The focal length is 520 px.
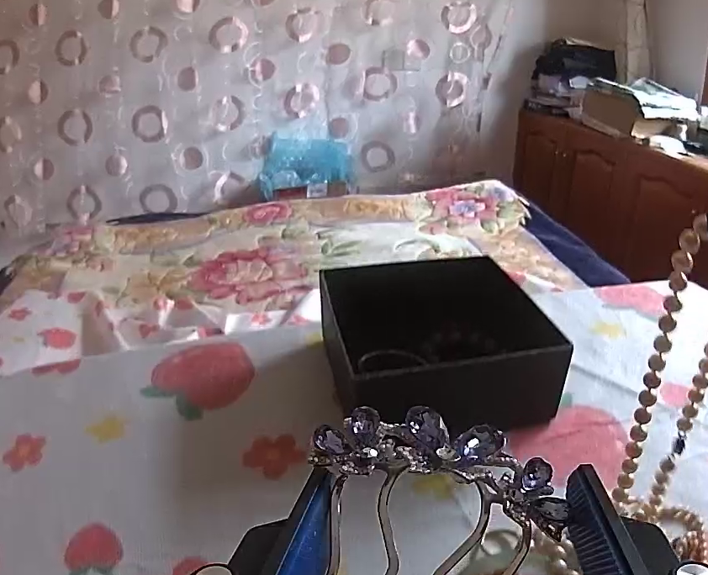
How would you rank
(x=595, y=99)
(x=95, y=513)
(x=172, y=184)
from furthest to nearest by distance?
(x=172, y=184), (x=595, y=99), (x=95, y=513)

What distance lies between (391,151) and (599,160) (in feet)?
2.83

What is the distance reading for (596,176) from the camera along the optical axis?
1.78 m

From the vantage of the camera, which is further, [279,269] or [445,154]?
[445,154]

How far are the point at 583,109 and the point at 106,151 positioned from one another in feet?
6.23

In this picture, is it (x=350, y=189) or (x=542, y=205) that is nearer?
(x=350, y=189)

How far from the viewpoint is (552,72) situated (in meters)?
2.03

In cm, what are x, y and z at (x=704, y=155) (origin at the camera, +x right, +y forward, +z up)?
(121.4, 150.1, 51.8)

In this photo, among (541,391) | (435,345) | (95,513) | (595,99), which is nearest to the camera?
(95,513)

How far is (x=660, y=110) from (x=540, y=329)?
164.7 cm

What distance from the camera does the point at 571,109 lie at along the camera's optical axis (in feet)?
6.25

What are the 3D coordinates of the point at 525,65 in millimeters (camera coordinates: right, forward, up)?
(729, 2120, 1037)

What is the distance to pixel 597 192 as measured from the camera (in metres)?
1.79

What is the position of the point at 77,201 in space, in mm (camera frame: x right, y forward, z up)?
(-1164, 1925, 380)

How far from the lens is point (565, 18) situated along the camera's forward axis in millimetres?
2041

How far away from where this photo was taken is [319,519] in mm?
100

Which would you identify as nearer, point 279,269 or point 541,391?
point 541,391

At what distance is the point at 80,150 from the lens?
6.049ft

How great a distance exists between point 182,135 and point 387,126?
0.85 m

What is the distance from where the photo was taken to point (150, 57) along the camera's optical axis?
177.4 centimetres

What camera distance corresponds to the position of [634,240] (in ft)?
5.31

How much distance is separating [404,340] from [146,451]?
190 millimetres

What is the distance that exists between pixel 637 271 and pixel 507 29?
4.013ft
